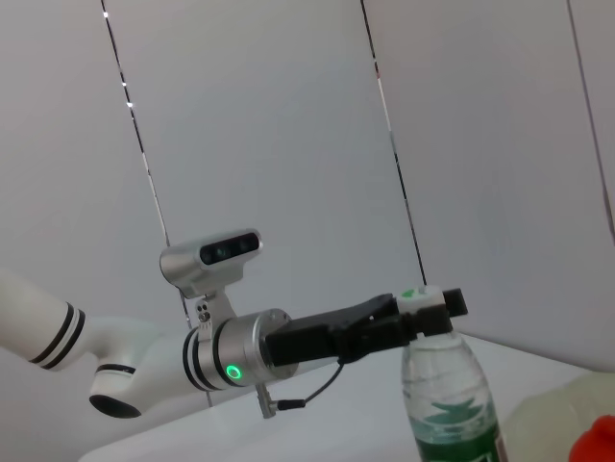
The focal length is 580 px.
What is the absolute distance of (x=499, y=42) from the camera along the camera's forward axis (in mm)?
719

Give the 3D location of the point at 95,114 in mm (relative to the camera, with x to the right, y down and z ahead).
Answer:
(-313, -169, 841)

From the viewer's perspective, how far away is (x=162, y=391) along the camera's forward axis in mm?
525

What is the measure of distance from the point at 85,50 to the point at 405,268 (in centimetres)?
61.3

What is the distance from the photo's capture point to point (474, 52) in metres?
0.76

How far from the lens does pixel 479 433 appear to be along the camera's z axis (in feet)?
1.32

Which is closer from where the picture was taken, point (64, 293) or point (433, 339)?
point (433, 339)

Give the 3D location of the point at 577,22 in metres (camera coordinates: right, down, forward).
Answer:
(0.273, -0.217, 0.610)

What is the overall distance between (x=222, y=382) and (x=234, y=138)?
49.5 cm

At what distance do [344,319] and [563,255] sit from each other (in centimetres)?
39.1

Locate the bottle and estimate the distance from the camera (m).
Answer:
[452, 409], 0.407 m

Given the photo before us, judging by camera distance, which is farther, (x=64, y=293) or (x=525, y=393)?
(x=64, y=293)

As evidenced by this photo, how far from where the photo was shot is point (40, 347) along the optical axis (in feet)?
1.72

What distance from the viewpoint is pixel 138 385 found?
527 millimetres

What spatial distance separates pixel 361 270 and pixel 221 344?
52.5 centimetres

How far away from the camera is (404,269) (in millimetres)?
1025

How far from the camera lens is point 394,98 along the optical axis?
96.7cm

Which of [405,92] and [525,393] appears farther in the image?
[405,92]
